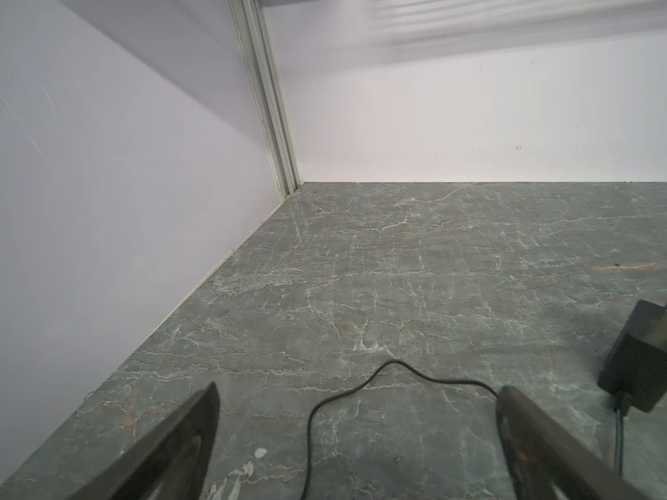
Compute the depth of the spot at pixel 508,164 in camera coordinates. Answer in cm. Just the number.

42.5

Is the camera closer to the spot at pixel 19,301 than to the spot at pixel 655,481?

Nope

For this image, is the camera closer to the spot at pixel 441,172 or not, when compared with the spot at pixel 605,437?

Nope

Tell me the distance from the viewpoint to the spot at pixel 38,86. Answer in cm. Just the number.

24.5

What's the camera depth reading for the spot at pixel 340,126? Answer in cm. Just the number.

49.0

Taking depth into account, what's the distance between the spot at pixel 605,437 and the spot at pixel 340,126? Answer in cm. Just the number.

47.4

